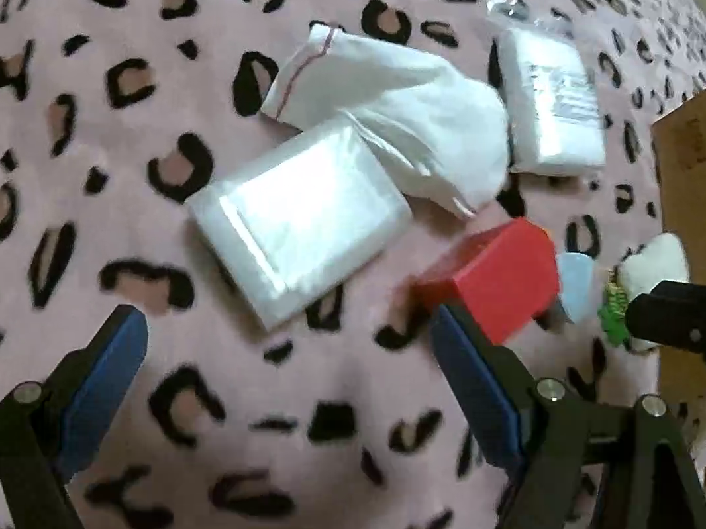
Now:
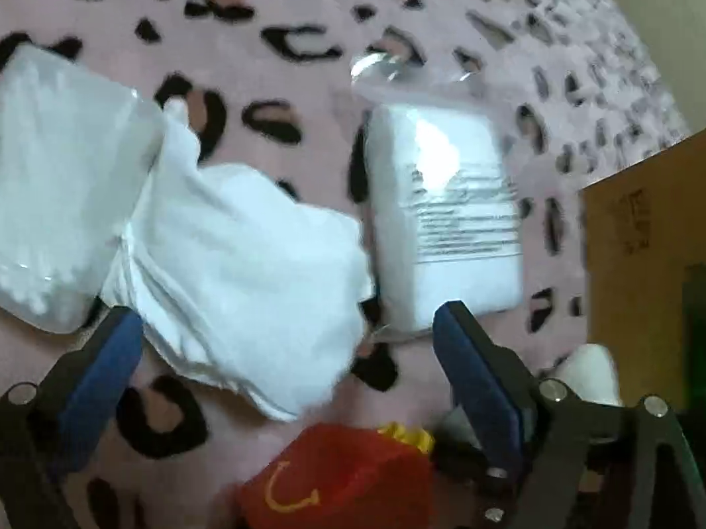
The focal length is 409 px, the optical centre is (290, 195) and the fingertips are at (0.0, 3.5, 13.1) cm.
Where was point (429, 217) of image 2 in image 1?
[541, 92]
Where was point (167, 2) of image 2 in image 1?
out of view
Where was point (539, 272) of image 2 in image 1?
[620, 171]
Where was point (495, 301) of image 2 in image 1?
[587, 154]
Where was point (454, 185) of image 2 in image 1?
[555, 76]
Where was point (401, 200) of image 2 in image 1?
[523, 82]
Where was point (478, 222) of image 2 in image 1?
[572, 100]
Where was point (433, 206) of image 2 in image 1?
[543, 86]
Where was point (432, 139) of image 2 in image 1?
[540, 49]
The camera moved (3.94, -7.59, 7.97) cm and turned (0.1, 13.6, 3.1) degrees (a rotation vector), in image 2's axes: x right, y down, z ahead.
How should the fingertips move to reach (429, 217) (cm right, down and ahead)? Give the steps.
Same point in image 1: (541, 92)
Lens distortion: too large to triangulate
Depth ~ 15.3 cm
Right of the camera ~ 5.4 cm
Down from the camera ~ 0.9 cm
Offset = (right, down, depth) - fingertips = (5.4, 0.9, 15.3) - (0.0, 3.5, 13.1) = (5.4, -2.6, 2.2) cm
Is that point where the fingertips would close? no
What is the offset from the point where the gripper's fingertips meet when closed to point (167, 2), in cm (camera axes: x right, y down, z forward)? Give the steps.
Same point in image 1: out of view, so can't triangulate
Depth ~ 17.6 cm
Right of the camera ~ -6.0 cm
Down from the camera ~ -9.3 cm
Offset = (right, down, depth) - fingertips = (-6.0, -9.3, 17.6) - (0.0, 3.5, 13.1) = (-6.0, -12.8, 4.5) cm
Is that point where the fingertips would close? no
